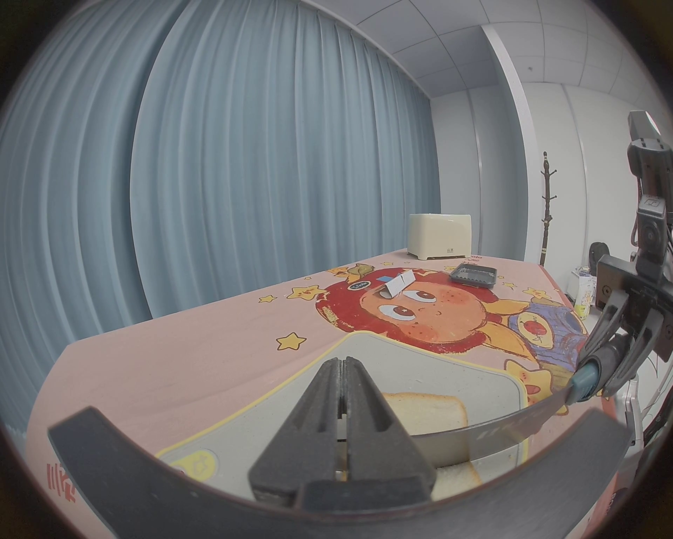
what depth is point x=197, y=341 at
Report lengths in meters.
0.202 meters
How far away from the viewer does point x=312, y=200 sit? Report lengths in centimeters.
104.9 centimeters
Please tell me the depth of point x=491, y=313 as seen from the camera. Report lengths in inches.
8.9 inches
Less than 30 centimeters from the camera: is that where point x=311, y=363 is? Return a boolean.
True
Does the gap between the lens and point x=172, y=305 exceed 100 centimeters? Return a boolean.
False
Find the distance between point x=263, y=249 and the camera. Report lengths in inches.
35.3 inches
